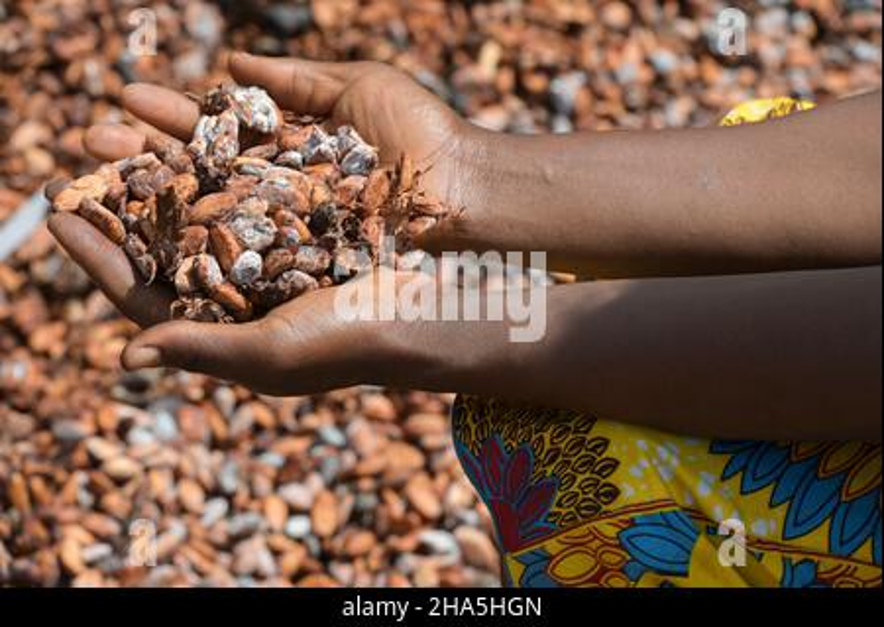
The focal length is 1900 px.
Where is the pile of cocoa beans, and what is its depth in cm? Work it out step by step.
Position in the image: (254, 207)
Opposite edges: (54, 207), (439, 203)
Span in the image = √((439 − 54)² + (207 − 203)²) = 385 px
True span ≈ 16.5 cm
Distance from the camera = focal length × true span / span in the image = 1900 × 16.5 / 385 = 81.4 cm
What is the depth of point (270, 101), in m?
0.86
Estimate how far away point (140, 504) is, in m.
0.98
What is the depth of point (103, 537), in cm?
96.7
